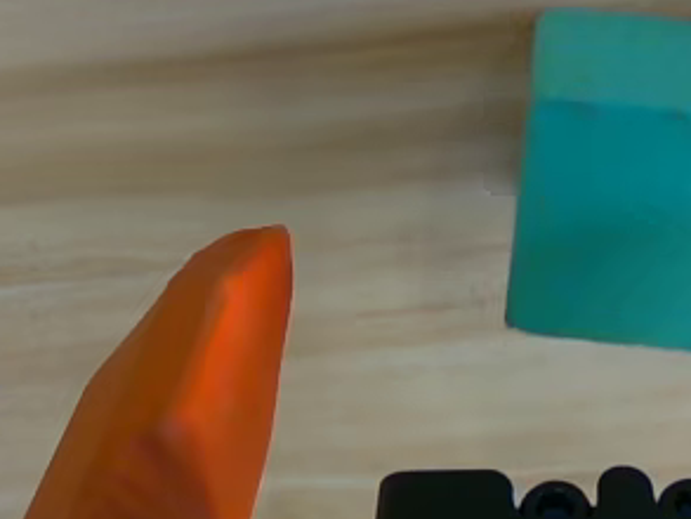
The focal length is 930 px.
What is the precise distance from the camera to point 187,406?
4.09 inches

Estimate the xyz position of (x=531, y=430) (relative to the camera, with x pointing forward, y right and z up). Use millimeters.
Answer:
(207, 42, -38)

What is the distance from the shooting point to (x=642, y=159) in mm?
123

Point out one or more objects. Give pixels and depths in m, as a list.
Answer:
- green cube (661, 185): 0.124 m

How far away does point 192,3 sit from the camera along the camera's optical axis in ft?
0.55

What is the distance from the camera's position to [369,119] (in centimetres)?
17.3

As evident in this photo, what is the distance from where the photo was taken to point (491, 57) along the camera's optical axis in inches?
6.35

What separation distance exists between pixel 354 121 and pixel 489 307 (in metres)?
0.05

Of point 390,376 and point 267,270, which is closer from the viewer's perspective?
point 267,270

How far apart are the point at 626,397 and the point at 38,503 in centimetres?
13.5

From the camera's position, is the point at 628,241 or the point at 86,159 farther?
the point at 86,159

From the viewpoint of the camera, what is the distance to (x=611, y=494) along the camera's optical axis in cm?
7.8

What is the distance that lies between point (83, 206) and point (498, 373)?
9.2cm

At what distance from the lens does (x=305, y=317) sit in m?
0.20

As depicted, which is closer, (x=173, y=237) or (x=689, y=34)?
(x=689, y=34)

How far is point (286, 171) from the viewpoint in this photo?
183 millimetres

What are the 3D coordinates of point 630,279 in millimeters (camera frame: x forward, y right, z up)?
(133, 42, -3)

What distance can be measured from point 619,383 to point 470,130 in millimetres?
67
